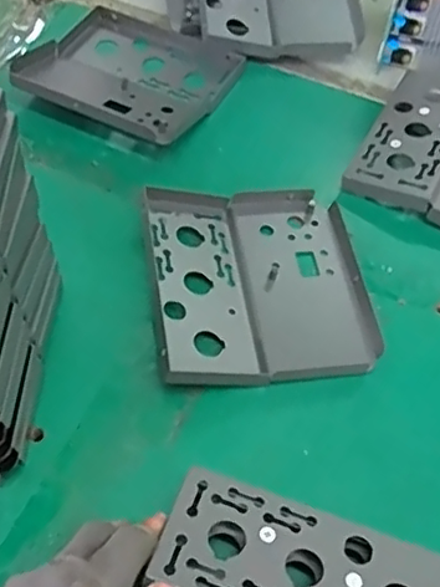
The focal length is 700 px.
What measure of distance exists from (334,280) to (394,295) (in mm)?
44

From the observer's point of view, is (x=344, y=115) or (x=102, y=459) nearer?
(x=102, y=459)

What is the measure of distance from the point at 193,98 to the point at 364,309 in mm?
250

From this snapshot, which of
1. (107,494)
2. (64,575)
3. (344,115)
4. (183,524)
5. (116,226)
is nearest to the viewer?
(64,575)

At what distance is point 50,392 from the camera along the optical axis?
1.460ft

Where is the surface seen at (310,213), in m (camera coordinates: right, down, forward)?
(0.070, -0.062, 0.546)

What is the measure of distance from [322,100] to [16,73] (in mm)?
263

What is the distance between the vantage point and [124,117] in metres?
0.568

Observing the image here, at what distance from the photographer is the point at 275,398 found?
0.451 metres

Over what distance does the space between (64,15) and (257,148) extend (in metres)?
0.245

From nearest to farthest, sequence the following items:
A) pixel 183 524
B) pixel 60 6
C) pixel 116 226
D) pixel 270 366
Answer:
pixel 183 524 → pixel 270 366 → pixel 116 226 → pixel 60 6

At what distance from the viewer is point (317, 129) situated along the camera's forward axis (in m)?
0.612

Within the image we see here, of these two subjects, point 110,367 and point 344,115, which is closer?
point 110,367

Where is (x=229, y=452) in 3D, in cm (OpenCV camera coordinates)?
(0.6, 9.8, 43.1)

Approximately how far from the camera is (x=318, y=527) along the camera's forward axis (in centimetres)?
37.8

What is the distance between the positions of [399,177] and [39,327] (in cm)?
29.8

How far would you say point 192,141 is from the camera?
23.06 inches

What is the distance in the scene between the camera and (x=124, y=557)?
338 millimetres

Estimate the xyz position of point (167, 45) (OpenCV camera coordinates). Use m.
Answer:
(-0.050, -0.232, 0.663)

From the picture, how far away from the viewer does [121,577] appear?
32.9cm

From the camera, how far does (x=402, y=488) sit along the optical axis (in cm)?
43.1

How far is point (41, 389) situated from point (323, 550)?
19.7cm

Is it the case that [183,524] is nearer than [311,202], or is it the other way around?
[183,524]
